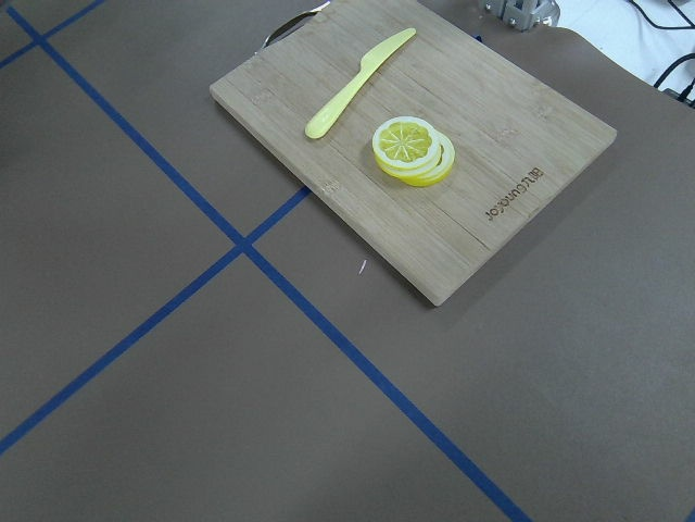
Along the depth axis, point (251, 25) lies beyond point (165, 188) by 0.090 m.
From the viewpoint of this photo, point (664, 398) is 0.373 m away.
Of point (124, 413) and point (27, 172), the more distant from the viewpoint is point (27, 172).
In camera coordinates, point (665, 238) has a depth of 0.426 m.
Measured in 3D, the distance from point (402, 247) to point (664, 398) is 0.228 m.
